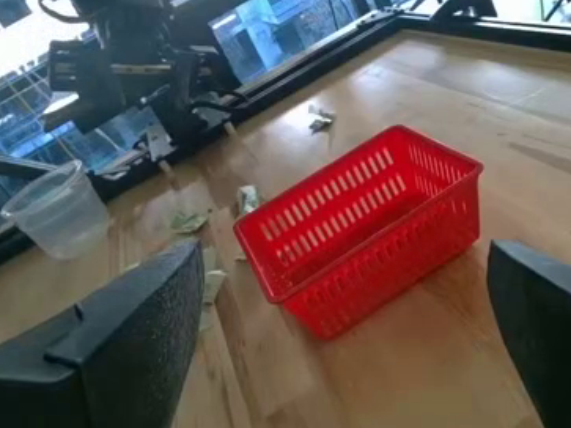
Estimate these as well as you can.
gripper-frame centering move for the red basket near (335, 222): right 1.7cm, down 12.2cm
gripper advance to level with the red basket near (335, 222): 26.4cm
